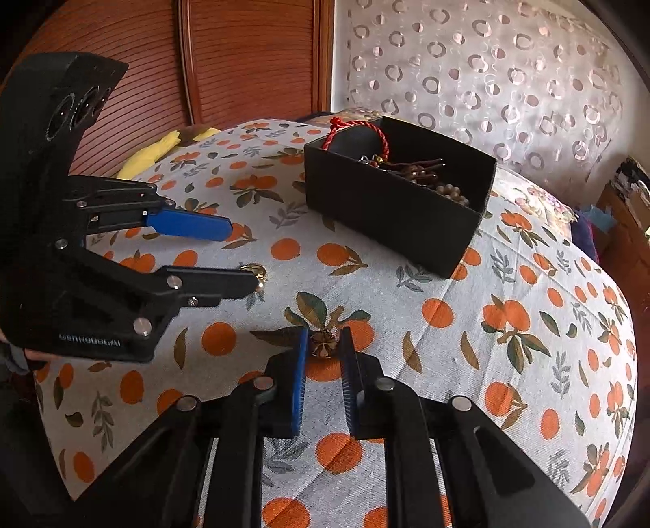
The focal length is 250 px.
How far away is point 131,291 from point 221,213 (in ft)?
0.446

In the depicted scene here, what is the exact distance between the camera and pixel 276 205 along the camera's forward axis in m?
0.206

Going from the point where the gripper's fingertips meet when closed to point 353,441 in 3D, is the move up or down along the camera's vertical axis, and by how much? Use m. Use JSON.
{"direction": "down", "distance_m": 0.041}

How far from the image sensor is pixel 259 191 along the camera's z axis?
0.221m

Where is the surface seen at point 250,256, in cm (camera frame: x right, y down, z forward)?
(-5.1, -1.2, 16.8)

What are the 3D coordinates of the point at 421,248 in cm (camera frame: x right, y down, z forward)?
(6.3, -1.7, 15.3)

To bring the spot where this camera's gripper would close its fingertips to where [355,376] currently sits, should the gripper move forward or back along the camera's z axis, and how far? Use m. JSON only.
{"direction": "back", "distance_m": 0.044}

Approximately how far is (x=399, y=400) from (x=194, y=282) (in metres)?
0.097

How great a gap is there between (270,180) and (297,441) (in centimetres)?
22.2

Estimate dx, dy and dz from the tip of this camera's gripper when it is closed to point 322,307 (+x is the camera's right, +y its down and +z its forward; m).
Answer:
(-0.002, -0.017, 0.014)

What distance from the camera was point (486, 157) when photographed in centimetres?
17.6

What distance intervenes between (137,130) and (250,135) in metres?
0.590

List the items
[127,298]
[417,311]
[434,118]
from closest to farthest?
[127,298]
[417,311]
[434,118]

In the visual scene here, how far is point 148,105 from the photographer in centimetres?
52.0

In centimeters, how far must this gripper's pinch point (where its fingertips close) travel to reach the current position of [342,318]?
1.8

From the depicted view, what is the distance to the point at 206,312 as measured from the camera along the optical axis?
0.138 m

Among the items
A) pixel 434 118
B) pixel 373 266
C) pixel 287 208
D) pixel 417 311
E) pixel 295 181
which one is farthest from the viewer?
pixel 434 118

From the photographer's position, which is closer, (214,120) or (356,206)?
(356,206)

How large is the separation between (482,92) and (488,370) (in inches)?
79.66

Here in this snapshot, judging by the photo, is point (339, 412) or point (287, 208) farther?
point (287, 208)

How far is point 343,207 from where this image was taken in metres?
0.177

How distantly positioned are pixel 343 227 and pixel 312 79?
1268mm

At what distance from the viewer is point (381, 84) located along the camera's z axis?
1.588 m

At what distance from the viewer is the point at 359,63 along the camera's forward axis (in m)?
1.533

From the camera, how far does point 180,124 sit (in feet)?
2.186

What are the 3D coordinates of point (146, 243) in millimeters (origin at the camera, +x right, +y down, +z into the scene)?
(-154, -26, 177)

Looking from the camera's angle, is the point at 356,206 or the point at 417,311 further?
the point at 356,206
